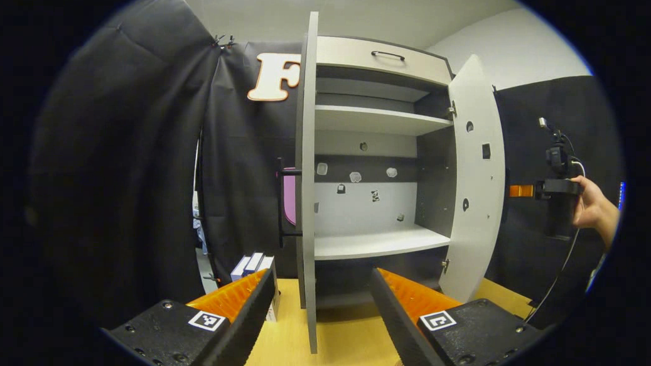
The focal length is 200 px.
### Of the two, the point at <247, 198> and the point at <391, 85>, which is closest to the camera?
point at <391, 85>

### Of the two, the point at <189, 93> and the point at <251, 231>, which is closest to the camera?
point at <189, 93>

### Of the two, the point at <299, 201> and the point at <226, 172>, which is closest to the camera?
point at <299, 201>

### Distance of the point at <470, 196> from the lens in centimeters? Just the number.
46.6

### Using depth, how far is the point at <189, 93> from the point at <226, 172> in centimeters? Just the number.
41.4

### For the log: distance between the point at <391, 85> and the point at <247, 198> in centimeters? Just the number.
75.8

